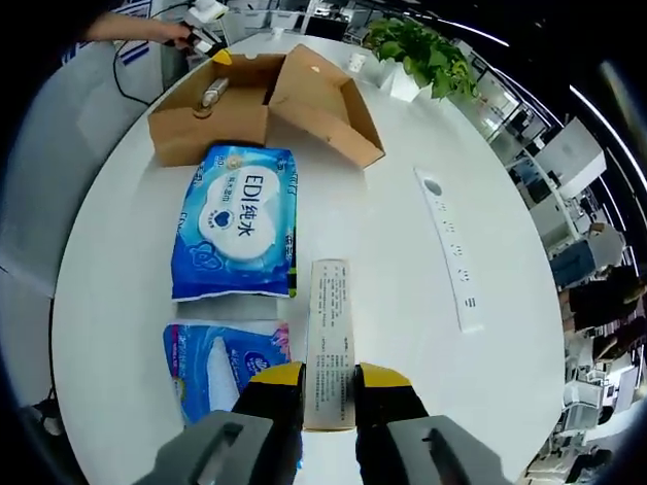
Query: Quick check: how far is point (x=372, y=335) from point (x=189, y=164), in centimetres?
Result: About 31.2 cm.
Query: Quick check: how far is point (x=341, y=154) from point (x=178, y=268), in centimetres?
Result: About 27.5 cm.
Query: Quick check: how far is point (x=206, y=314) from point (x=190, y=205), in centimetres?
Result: About 10.8 cm.
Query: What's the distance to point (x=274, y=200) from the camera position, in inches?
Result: Maybe 8.1 in.
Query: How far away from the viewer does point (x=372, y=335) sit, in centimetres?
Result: I'd estimate 20.3 cm.
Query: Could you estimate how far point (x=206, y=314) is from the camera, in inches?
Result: That's 6.8 in.
